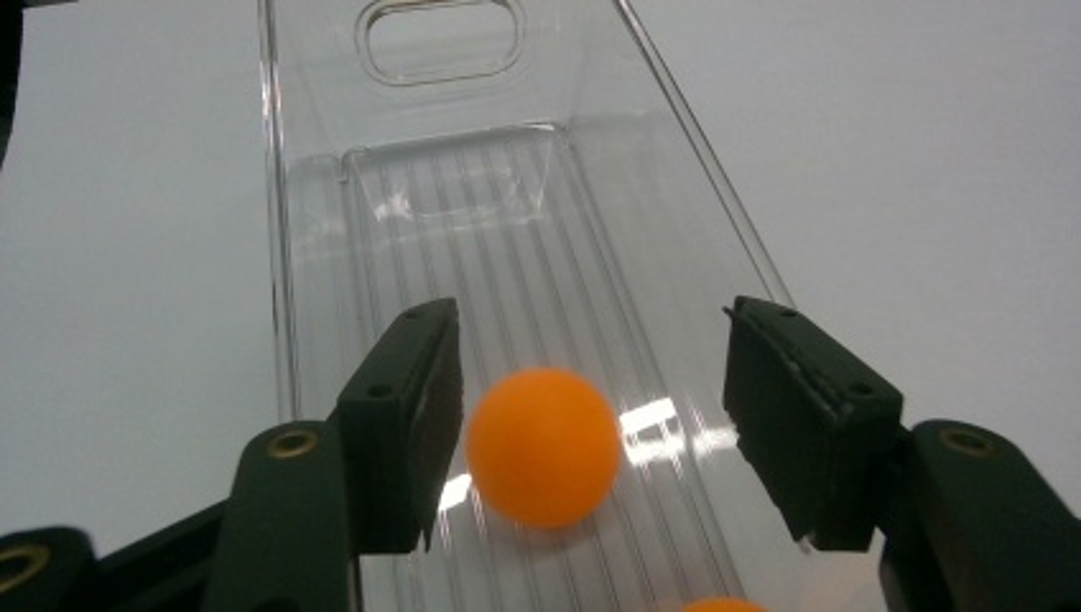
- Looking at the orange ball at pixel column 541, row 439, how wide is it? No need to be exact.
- 4 cm.
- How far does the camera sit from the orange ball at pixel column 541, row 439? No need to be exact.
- 13 cm.
